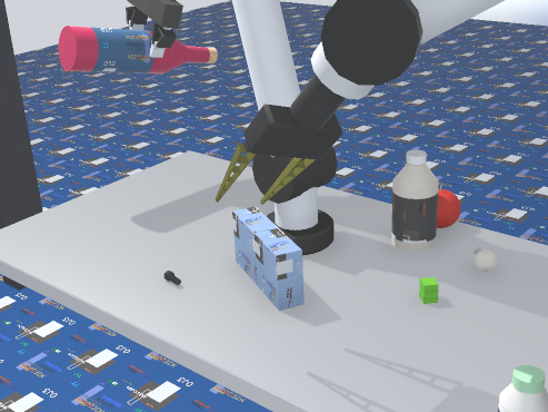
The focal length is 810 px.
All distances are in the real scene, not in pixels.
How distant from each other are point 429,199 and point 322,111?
0.41 meters

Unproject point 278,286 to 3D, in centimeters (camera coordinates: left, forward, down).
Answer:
(-0.6, 112.0, 11.2)

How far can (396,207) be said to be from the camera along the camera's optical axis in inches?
50.06

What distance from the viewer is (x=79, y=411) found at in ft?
6.29

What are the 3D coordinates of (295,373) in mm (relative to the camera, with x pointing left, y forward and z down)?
(-26, 999, 207)

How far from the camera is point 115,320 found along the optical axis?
114.5cm

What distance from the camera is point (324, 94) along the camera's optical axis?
0.88 metres

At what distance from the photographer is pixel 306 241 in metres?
1.27

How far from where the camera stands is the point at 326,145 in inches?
37.71

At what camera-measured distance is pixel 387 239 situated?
4.343ft

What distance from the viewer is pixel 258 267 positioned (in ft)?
3.87

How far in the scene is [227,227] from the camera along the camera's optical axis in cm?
139.4

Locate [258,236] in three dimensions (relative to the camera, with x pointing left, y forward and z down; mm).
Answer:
(22, 1157, 44)
